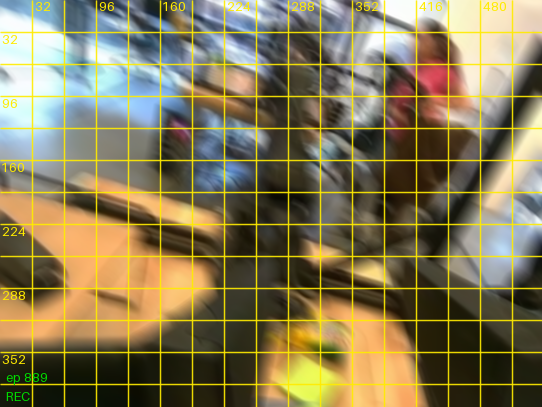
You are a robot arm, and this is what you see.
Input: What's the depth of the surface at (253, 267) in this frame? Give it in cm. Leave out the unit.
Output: 9.6
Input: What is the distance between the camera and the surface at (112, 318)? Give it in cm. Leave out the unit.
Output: 58.8
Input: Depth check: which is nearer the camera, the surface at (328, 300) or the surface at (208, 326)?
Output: surface at (208, 326)
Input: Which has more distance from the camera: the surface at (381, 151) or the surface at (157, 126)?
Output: surface at (157, 126)
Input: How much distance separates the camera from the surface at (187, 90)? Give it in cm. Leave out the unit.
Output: 193.5
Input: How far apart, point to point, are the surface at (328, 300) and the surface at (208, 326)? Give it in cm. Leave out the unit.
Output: 75.2
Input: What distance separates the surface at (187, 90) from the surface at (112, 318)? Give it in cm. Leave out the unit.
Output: 155.9
